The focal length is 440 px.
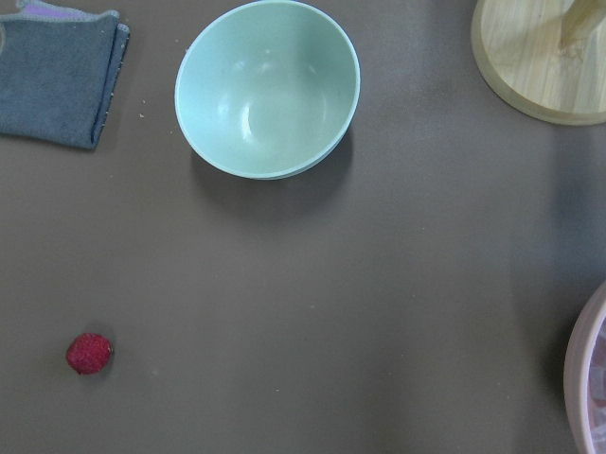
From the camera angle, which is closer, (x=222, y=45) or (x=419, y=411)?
(x=419, y=411)

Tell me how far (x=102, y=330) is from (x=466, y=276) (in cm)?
29.2

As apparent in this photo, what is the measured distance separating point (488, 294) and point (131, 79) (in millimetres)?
351

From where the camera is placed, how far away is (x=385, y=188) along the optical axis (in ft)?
1.124

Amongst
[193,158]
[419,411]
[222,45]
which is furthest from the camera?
[193,158]

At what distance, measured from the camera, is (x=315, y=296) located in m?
0.338

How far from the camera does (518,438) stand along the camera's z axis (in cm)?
29.9

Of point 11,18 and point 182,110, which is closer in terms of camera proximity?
point 182,110

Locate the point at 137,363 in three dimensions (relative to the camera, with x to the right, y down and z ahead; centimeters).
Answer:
(-13.4, 11.1, 35.1)

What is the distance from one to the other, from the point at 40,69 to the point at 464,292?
41.7 centimetres

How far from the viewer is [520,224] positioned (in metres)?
0.323

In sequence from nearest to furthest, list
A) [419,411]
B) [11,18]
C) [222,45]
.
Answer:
[419,411] < [222,45] < [11,18]

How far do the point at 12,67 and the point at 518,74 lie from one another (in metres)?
0.442

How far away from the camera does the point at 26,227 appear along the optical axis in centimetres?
38.8

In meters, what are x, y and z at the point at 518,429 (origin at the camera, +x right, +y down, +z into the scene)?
(0.147, 0.141, 0.300)

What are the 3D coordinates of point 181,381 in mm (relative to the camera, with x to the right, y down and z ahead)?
(-96, 123, 344)

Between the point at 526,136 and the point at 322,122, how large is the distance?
0.513ft

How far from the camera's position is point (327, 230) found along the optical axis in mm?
345

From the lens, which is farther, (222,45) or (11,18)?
(11,18)

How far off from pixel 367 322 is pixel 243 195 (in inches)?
5.57

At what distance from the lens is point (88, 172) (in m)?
0.387

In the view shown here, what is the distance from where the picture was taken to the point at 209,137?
0.336 meters

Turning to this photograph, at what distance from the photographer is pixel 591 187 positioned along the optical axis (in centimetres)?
31.9
